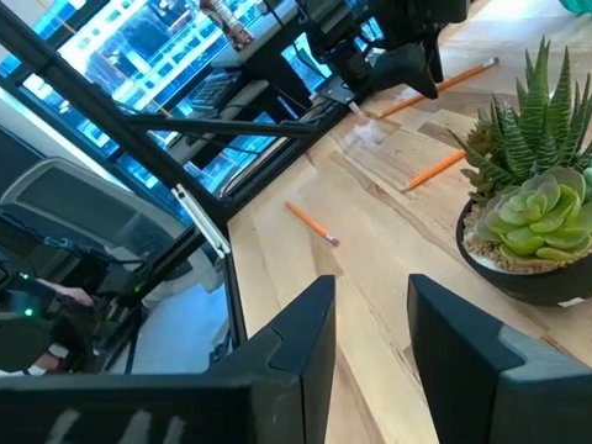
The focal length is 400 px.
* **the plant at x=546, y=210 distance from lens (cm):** 20
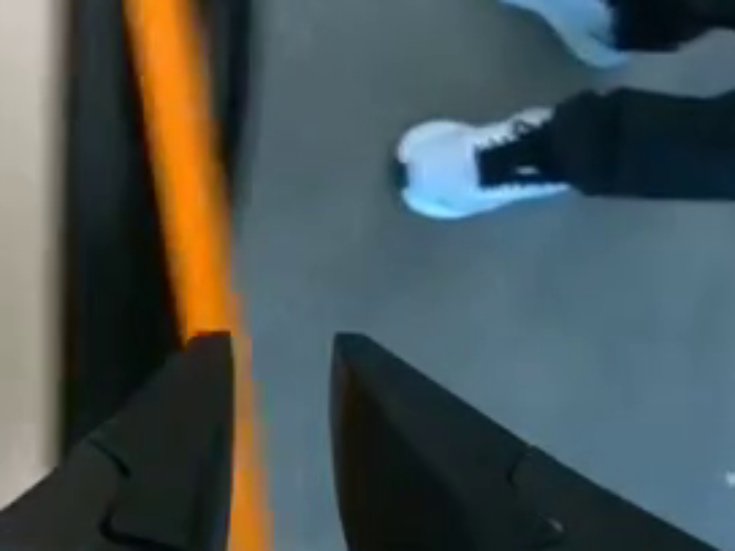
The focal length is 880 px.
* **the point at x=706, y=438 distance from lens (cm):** 131
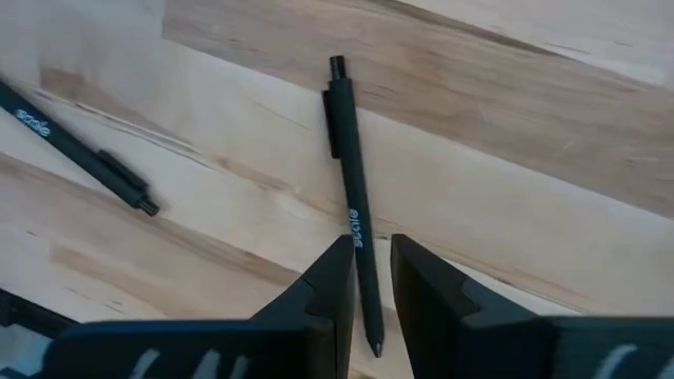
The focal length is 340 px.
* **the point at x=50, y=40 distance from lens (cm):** 16
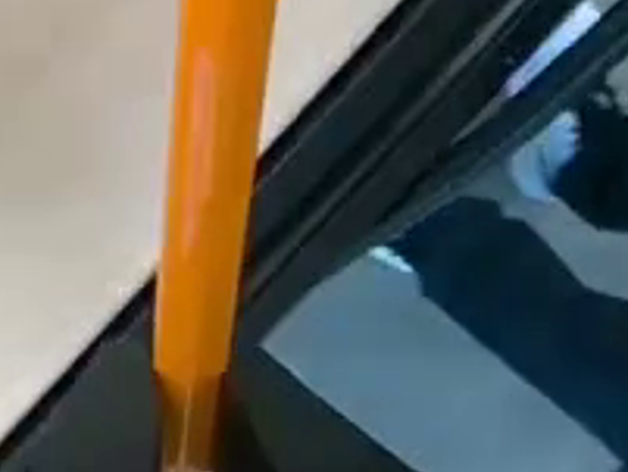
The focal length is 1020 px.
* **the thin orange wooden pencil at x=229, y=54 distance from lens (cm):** 8
